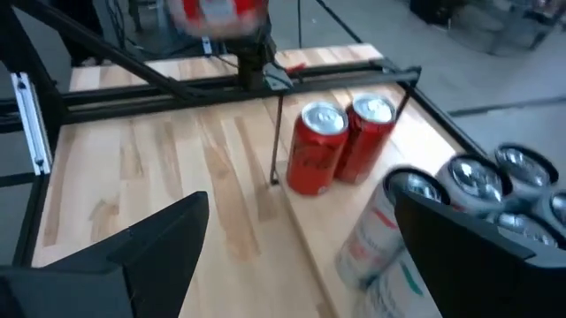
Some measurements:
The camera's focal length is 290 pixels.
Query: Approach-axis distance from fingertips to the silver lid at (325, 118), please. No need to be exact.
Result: About 9 in
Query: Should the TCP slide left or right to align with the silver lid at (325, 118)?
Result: Right
